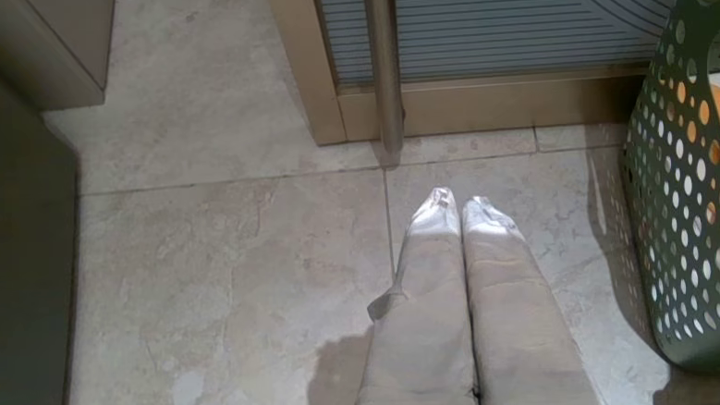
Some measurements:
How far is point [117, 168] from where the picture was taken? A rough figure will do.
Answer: ~833 millimetres.
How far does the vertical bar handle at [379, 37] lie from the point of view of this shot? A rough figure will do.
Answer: ~541 millimetres.
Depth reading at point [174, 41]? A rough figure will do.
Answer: ~932 millimetres.
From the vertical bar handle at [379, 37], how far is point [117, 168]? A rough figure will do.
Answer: ~458 millimetres.
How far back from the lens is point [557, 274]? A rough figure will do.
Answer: ~722 millimetres.
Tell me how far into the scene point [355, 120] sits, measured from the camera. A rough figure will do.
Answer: ~789 millimetres.
